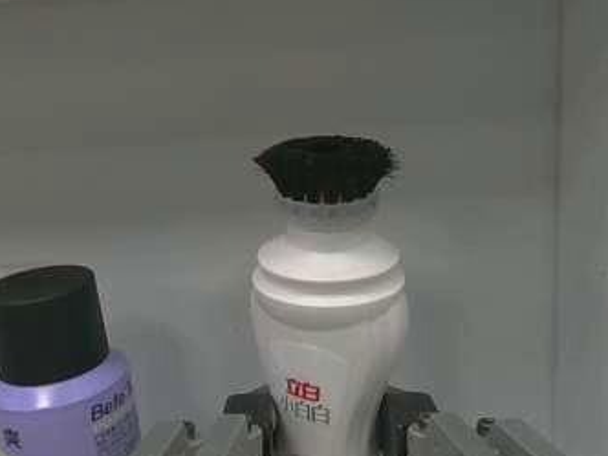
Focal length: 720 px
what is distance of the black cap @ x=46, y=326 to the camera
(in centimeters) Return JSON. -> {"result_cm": 20.2}
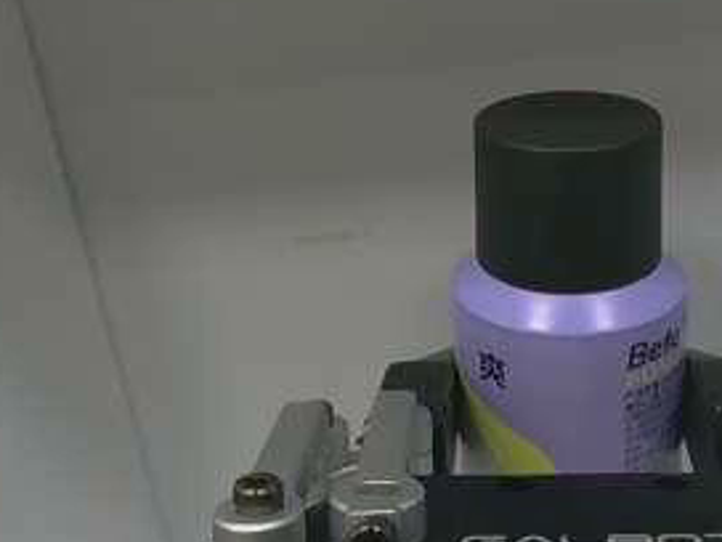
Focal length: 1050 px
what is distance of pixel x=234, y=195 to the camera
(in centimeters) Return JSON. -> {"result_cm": 25.9}
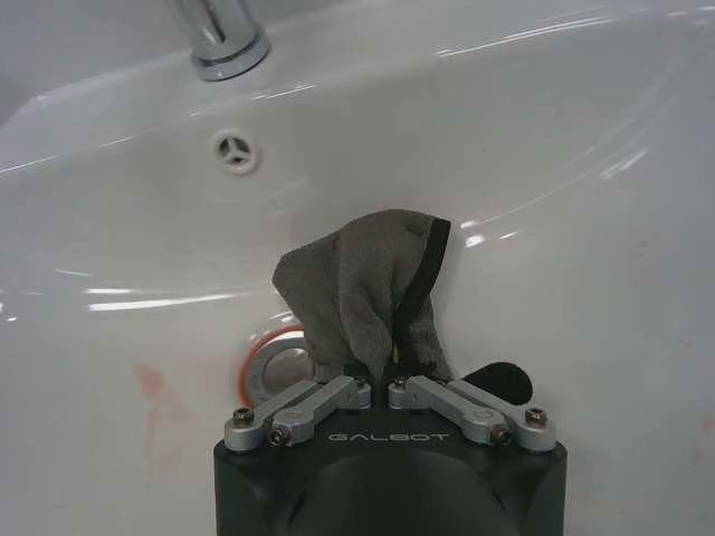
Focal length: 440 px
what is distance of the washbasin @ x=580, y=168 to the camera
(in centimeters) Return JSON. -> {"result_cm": 23.4}
